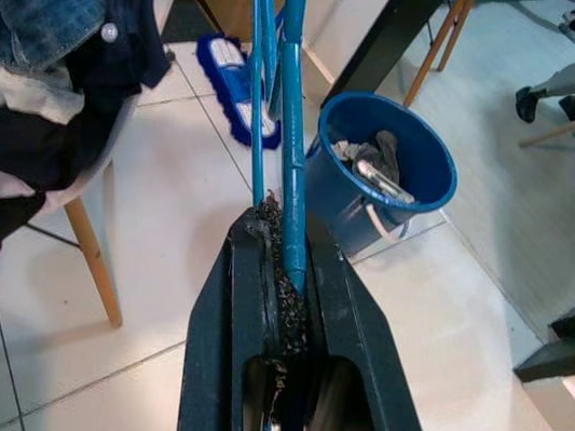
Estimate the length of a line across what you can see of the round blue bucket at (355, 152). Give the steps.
Actual size ≈ 26.5 cm
Opposite edges: (322, 113), (410, 217)
Size in pixels = √((410 - 322)² + (217 - 113)²) = 136 px
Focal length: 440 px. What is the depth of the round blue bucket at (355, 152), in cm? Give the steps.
Depth = focal length × actual size / size in pixels = 440 × 26.5 / 136 = 85.7 cm
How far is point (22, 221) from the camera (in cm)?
37.3
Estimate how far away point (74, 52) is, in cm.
31.6
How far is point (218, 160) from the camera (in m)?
1.10
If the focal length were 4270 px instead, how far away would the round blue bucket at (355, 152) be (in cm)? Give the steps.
Depth = focal length × actual size / size in pixels = 4270 × 26.5 / 136 = 832.0 cm
